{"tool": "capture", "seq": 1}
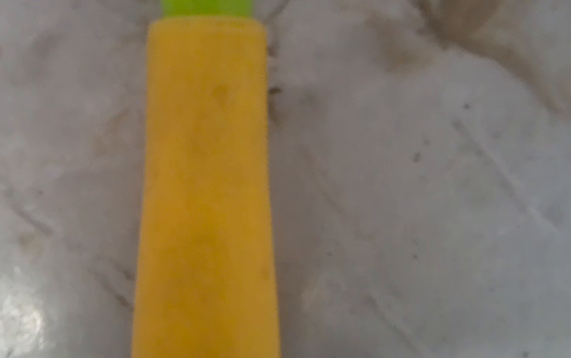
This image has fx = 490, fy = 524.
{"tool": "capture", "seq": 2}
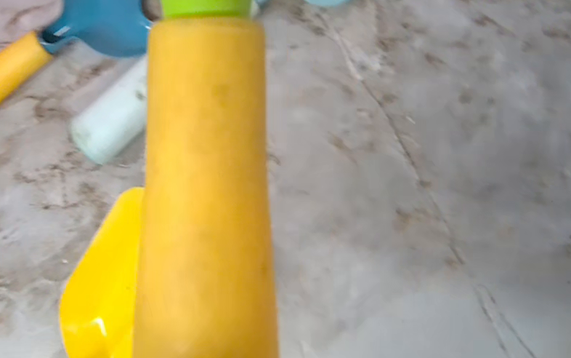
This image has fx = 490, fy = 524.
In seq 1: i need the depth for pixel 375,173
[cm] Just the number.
9.1
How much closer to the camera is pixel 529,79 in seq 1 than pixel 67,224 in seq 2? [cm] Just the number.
14.2
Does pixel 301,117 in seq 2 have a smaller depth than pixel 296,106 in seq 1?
nope
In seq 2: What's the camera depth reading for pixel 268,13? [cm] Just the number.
23.2
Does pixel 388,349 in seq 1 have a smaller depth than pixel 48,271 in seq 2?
yep
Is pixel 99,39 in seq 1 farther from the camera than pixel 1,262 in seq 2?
nope
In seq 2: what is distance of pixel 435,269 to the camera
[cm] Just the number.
21.0
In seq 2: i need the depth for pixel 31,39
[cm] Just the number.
22.9
